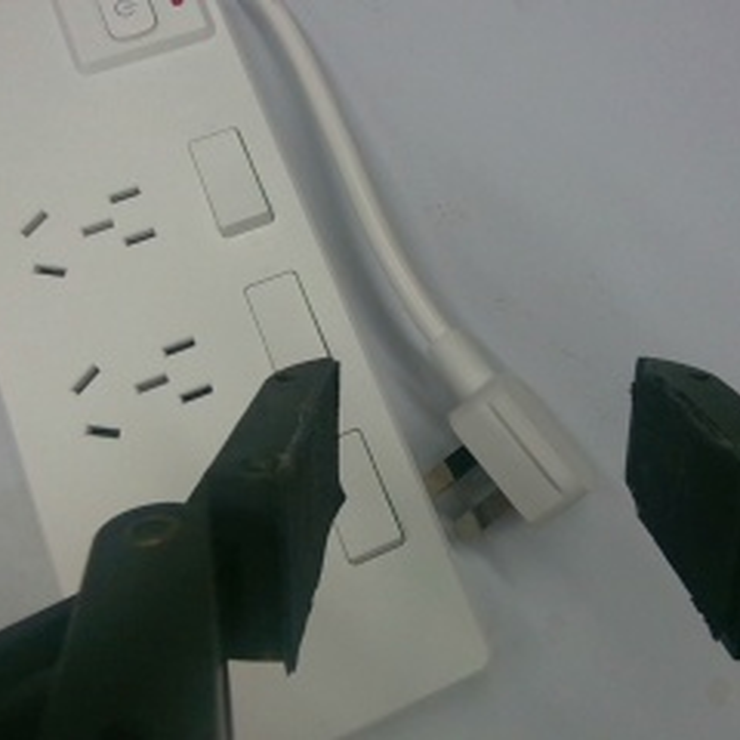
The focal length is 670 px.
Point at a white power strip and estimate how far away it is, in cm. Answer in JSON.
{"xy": [149, 279], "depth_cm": 16.6}
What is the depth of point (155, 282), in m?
0.17
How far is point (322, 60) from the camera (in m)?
0.21
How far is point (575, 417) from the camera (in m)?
0.19
